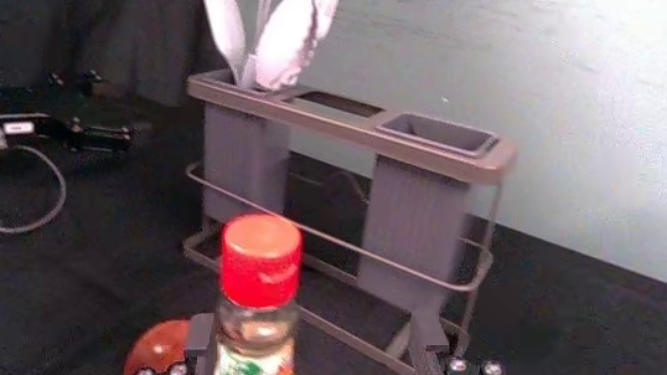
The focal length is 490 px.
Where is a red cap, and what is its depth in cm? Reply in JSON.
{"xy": [262, 245], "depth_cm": 18.1}
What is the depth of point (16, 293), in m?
0.38
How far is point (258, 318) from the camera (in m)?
0.19
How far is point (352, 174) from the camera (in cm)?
63.0
